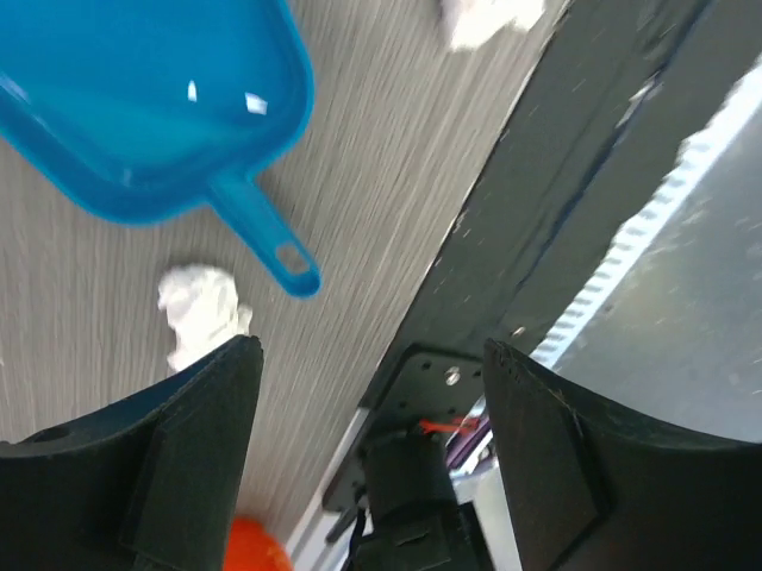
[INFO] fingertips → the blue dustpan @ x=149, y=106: 6 inches
